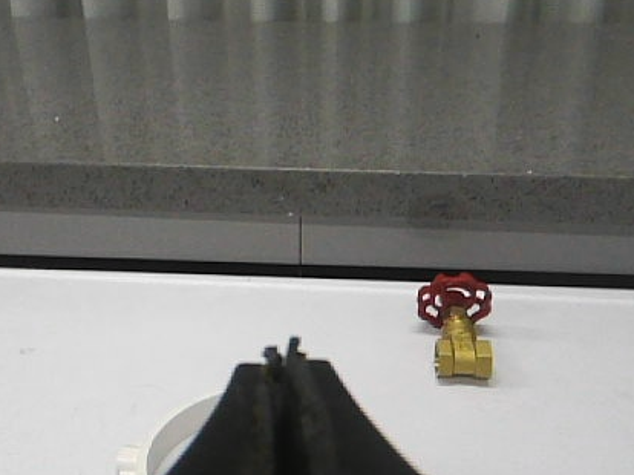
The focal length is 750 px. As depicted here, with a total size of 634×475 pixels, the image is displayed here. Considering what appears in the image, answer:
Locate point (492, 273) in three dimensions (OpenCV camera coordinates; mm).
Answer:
(141, 29, 615)

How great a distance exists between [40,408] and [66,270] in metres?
0.184

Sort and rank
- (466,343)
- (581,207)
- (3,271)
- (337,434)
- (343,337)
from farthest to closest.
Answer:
1. (3,271)
2. (581,207)
3. (343,337)
4. (466,343)
5. (337,434)

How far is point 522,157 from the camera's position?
596 mm

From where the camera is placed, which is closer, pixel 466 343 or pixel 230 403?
pixel 230 403

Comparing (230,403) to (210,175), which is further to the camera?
(210,175)

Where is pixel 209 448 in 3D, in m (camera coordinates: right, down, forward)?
(-0.013, 0.026, 0.092)

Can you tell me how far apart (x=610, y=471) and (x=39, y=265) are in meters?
0.461

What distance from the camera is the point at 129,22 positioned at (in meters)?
1.142

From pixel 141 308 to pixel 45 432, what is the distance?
144 millimetres

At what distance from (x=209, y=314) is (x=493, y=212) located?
23.1 cm

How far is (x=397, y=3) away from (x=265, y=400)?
1086 mm

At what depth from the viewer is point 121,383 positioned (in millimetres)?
488

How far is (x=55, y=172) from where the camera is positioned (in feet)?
1.918

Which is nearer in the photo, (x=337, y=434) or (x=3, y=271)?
(x=337, y=434)

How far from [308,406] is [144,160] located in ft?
1.676

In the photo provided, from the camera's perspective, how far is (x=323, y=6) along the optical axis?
1129 mm

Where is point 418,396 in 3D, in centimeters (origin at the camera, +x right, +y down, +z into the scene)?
(6.4, 10.1, 48.2)

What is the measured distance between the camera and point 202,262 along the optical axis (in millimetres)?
626

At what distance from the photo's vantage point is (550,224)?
585 mm

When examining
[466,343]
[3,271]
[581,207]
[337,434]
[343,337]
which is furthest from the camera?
[3,271]

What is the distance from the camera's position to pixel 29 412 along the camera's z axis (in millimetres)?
461

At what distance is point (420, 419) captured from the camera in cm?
46.2
